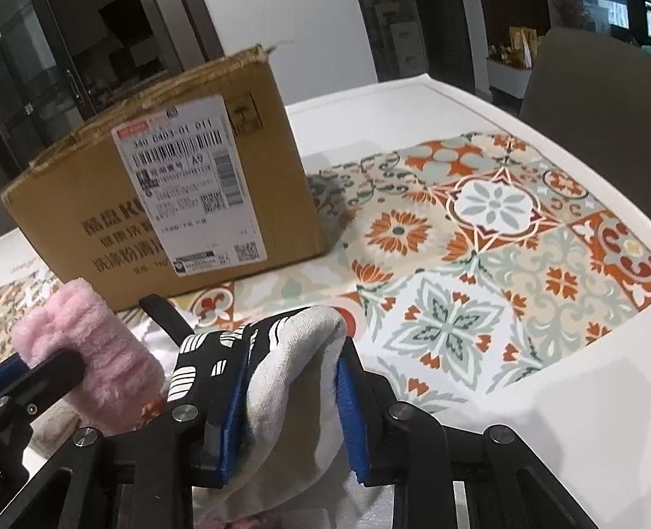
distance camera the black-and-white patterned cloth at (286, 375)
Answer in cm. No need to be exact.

About 9 centimeters.

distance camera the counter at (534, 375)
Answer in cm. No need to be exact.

About 15 centimeters.

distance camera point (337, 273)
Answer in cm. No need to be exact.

About 24 centimeters.

